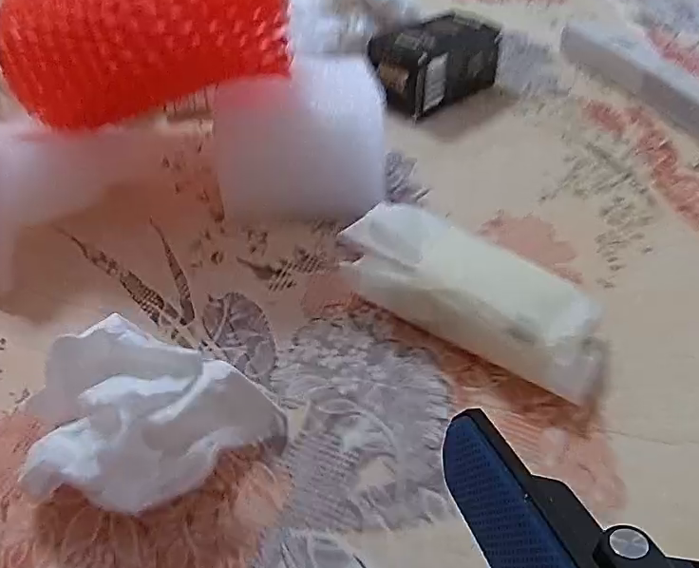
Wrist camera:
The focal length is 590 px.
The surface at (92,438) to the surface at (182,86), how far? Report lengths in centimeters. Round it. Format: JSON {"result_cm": 13}
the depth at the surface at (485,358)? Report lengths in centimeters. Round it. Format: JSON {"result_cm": 19}
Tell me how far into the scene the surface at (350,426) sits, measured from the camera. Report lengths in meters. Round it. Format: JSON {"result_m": 0.18}
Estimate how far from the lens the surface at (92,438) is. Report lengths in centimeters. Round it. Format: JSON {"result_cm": 13}
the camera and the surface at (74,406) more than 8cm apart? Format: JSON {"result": true}
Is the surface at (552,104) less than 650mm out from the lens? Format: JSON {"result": true}
